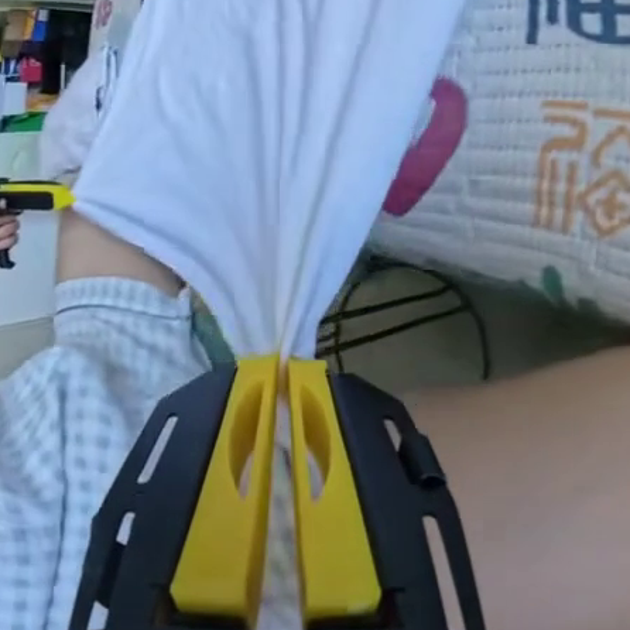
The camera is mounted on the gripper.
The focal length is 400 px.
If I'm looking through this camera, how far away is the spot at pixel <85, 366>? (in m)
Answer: The spot at pixel <85, 366> sits about 0.355 metres away.
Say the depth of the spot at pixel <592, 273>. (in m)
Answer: I'd say 0.187 metres.
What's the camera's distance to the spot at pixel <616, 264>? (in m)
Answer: I'd estimate 0.173 metres.
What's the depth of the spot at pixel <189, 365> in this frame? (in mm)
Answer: About 428 millimetres from the camera.
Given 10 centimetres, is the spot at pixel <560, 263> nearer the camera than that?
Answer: No.
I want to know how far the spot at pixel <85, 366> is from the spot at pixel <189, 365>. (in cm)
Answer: About 11.6 centimetres.
